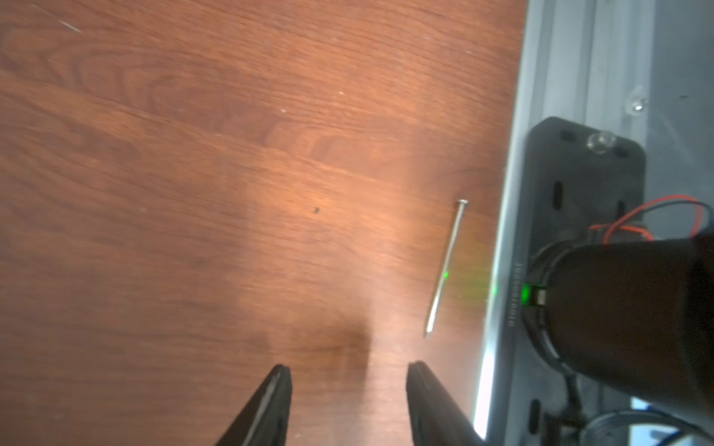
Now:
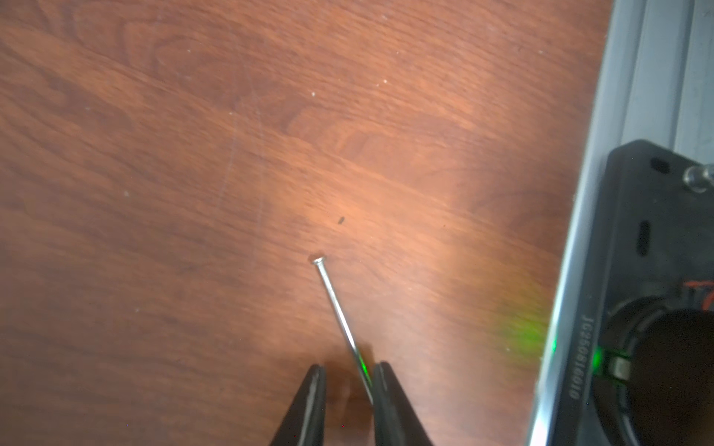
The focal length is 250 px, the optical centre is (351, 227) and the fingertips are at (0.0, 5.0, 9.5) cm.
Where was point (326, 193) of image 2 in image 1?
[302, 190]
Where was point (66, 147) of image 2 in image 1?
[89, 178]
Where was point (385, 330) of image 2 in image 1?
[360, 292]
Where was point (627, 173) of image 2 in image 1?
[542, 145]
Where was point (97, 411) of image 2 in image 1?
[142, 378]
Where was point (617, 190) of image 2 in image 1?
[536, 159]
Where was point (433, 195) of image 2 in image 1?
[389, 181]
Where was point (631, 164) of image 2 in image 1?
[545, 138]
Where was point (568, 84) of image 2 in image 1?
[494, 77]
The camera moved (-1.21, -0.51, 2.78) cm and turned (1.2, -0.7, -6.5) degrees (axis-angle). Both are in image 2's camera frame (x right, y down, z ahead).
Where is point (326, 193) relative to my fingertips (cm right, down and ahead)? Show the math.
Match in image 1: (302, 190)
Lens distortion: small
Corrected for the turn = (302, 190) rotated by (-1.2, 0.7, 6.5) degrees = (309, 190)
Parallax in x = 309 - 326 = -17 px
Pixels from centre = 309 - 351 = -42 px
Depth = (focal length · move right - pixels from centre · move ahead) / parallax = (250 · (-1.21) - (-42) · 2.78) / (-17) = (-302.5 - (-116.76)) / (-17) = -185.74 / (-17) = 10.9 cm
Right of the camera = (x - centre x) · depth / focal length = (326 - 351) · 10.9 / 250 = -1.1 cm
Down from the camera = (y - centre y) · depth / focal length = (193 - 227) · 10.9 / 250 = -1.5 cm
From the fingertips = (right, down, depth) - fingertips = (-1.1, -1.5, 10.9) - (0.0, 5.0, 9.5) = (-1.1, -6.5, 1.4) cm
Would the fingertips close on that exact spot? no
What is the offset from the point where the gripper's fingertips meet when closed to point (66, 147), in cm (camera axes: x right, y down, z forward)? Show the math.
Match in image 1: (89, 178)
Lens distortion: small
Corrected for the turn = (89, 178) rotated by (-1.2, 0.7, 6.5) degrees = (103, 155)
Parallax in x = 103 - 66 = 37 px
Pixels from centre = 103 - 351 = -248 px
Depth = (focal length · move right - pixels from centre · move ahead) / parallax = (250 · (-1.21) - (-248) · 2.78) / 37 = (-302.5 - (-689.44)) / 37 = 386.94 / 37 = 10.5 cm
Right of the camera ≈ -12.0 cm
Down from the camera ≈ -3.2 cm
From the fingertips = (right, down, depth) - fingertips = (-12.0, -3.2, 10.5) - (0.0, 5.0, 9.5) = (-12.0, -8.2, 1.0) cm
Would the fingertips close on that exact spot? no
